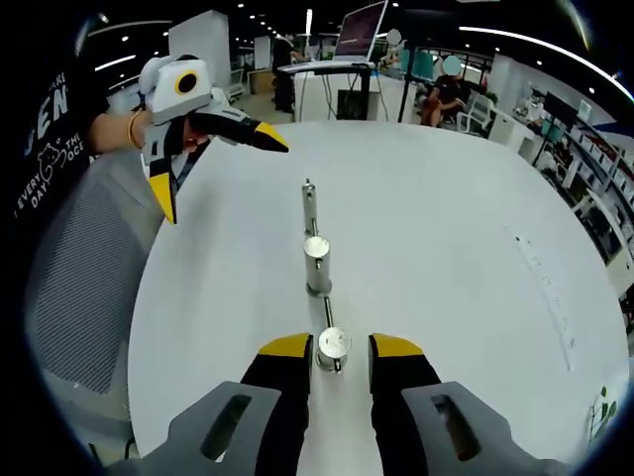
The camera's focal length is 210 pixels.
1. which one is more distant pixel (x=489, y=256) or pixel (x=464, y=351)
That would be pixel (x=489, y=256).
2. which one is more distant pixel (x=438, y=359) or pixel (x=217, y=235)
That would be pixel (x=217, y=235).
3. which one is more distant pixel (x=389, y=319) or pixel (x=454, y=97)
That would be pixel (x=454, y=97).
4. What's the depth of pixel (x=268, y=75) in this frame?
Roughly 329.8 centimetres.
5. What's the as-the-crow-flies distance from pixel (x=268, y=75) to pixel (x=489, y=256)?
It comes to 493.6 centimetres.
